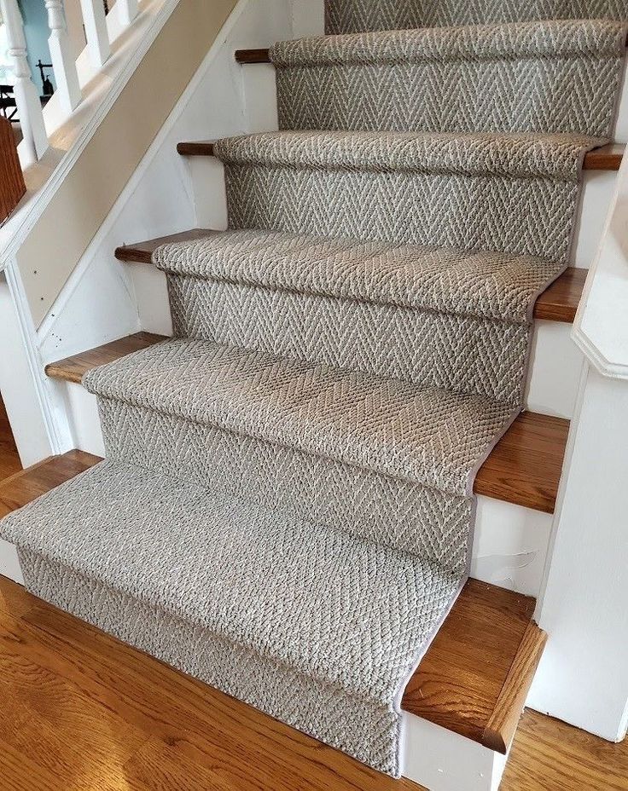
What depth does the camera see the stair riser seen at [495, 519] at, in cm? The camera is 172.4 cm from the stair riser seen at [495, 519].
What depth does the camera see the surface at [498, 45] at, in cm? The camera is 216.7 cm from the surface at [498, 45].
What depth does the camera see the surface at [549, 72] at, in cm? The camera is 214.0 cm from the surface at [549, 72].
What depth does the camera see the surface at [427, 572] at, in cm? The camera is 177.1 cm from the surface at [427, 572].
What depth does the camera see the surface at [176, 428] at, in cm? The camera is 204.7 cm from the surface at [176, 428].
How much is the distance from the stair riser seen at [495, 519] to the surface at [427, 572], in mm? Around 165 mm, point to point.
